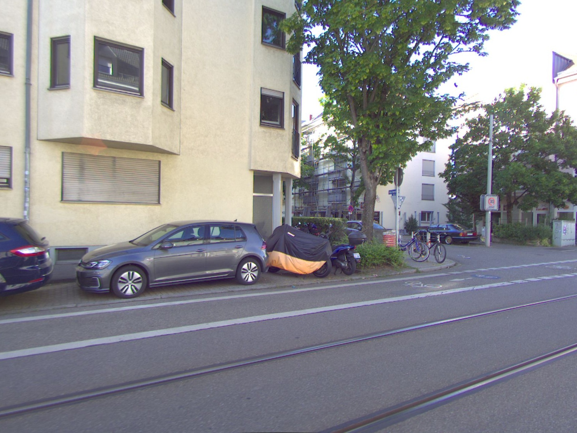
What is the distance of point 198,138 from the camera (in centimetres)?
1133

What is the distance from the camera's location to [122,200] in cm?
1015

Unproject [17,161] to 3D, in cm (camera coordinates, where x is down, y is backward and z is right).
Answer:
(-135, -886, -686)

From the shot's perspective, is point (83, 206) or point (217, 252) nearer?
point (217, 252)

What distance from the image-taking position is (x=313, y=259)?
9.12m

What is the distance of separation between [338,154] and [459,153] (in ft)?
41.2

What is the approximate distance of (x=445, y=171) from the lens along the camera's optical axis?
1175 inches

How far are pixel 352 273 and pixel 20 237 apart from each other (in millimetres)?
7486

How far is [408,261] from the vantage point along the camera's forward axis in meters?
11.8

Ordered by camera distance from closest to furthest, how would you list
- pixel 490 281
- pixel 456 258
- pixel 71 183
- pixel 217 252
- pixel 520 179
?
pixel 217 252 → pixel 490 281 → pixel 71 183 → pixel 456 258 → pixel 520 179

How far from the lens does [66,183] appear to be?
9.47 m

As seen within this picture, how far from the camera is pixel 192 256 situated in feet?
24.6

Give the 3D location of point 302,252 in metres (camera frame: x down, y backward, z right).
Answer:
(0.88, -9.16, 0.35)

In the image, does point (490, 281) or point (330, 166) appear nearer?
point (490, 281)

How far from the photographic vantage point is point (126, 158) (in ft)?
33.6

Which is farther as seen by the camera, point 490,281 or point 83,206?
point 83,206

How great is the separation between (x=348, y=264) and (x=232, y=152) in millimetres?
5274

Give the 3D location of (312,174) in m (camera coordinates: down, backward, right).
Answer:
(-5.53, -48.72, 3.22)

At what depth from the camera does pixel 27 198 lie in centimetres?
897

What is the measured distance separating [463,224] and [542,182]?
5220 mm

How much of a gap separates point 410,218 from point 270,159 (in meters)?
25.0

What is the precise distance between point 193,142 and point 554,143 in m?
24.0

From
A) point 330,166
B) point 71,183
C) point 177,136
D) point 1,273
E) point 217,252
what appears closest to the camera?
point 1,273
